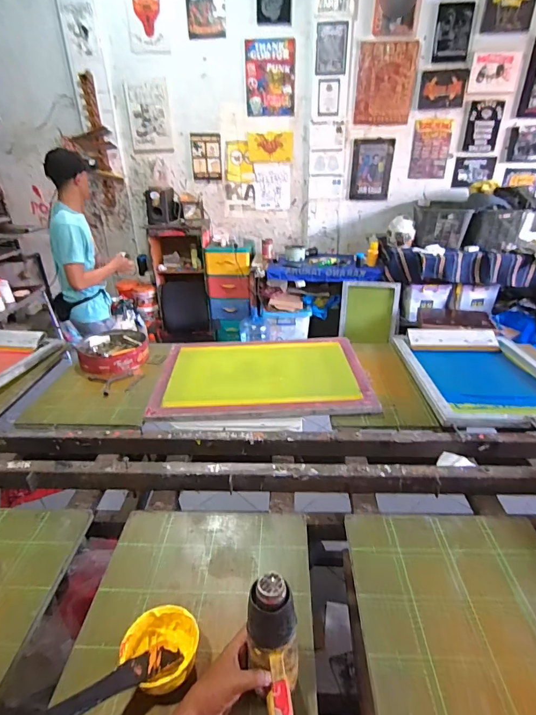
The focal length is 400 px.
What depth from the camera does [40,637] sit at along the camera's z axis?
3.338 feet

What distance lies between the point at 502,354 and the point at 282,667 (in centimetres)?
150.9

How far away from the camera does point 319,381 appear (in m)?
1.37

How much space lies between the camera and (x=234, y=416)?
1.20m

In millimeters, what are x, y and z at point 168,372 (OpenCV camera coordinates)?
(-355, 59, 1436)

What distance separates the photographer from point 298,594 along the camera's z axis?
70.3cm

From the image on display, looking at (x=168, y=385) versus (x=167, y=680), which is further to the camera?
(x=168, y=385)

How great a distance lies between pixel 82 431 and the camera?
3.628ft

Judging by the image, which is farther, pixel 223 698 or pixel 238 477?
pixel 238 477

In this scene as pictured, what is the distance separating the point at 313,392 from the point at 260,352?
310 mm

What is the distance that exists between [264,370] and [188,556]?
756 millimetres

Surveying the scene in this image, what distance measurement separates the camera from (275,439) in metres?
1.07

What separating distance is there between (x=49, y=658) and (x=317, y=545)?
88.3 centimetres

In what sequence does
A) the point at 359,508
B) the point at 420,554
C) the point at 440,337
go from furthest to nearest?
the point at 440,337
the point at 359,508
the point at 420,554

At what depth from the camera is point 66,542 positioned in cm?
84.2

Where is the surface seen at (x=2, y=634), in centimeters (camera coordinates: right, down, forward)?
(-45.4, 47.6, 66.5)

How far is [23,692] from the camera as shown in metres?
1.02

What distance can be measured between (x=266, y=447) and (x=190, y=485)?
232mm

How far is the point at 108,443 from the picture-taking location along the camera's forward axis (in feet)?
3.58

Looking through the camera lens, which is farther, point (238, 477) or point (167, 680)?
point (238, 477)

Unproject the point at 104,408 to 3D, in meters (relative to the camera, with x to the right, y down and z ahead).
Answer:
(-0.517, 0.166, 1.271)

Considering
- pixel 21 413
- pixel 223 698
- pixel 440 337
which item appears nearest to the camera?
pixel 223 698

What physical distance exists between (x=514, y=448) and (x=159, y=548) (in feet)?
2.98
